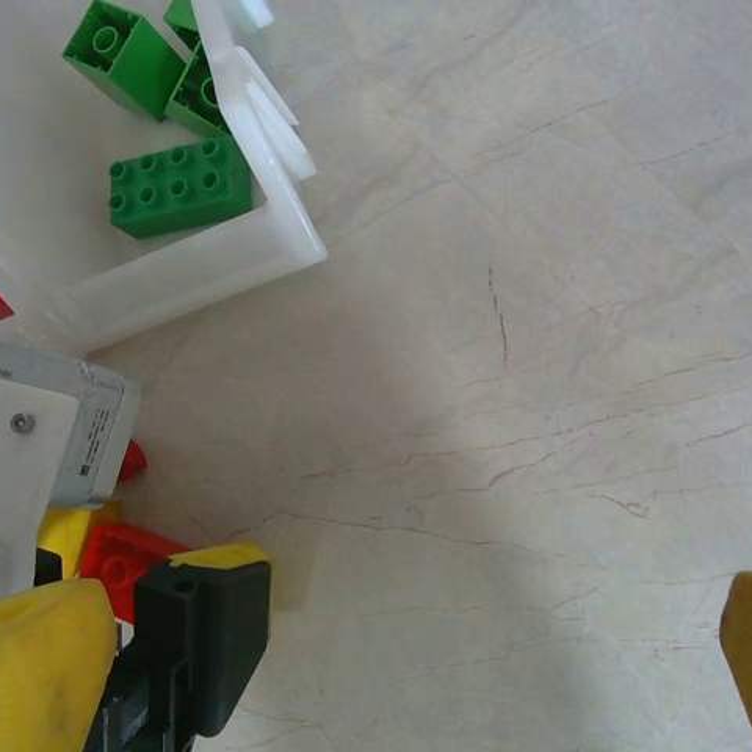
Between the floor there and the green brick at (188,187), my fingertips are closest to the floor there.
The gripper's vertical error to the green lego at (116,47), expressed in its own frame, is 0.085 m up.
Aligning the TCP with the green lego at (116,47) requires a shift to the left.
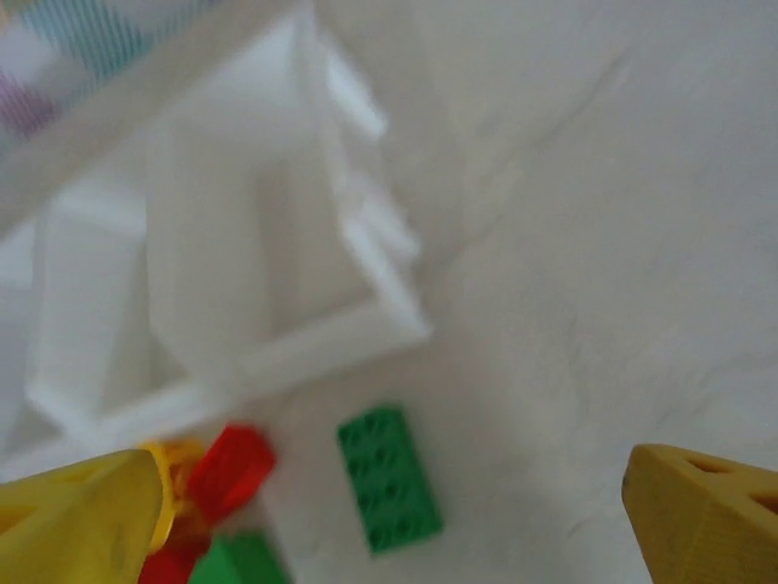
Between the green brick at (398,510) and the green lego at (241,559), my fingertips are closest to the green brick.
